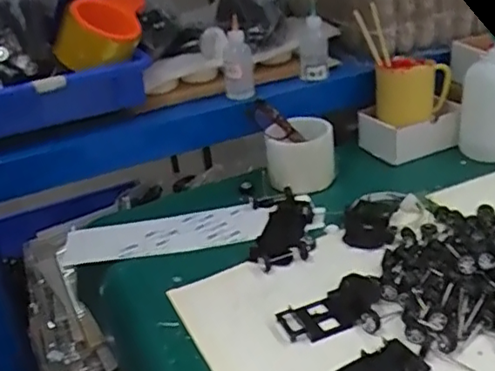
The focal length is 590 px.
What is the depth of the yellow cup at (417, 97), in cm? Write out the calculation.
Edge pixels: (375, 91), (449, 91)
Real size ≈ 10.5 cm
Size in pixels = 449 - 375 = 74 px
Distance from the camera = focal length * real size / size in pixels = 590 * 10.5 / 74 = 83.7 cm
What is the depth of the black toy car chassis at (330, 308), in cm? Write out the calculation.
Edge pixels: (286, 334), (380, 283)
Real size ≈ 9.8 cm
Size in pixels = sqrt((380 - 286)^2 + (334 - 283)^2) = 107 px
Distance from the camera = focal length * real size / size in pixels = 590 * 9.8 / 107 = 54.0 cm
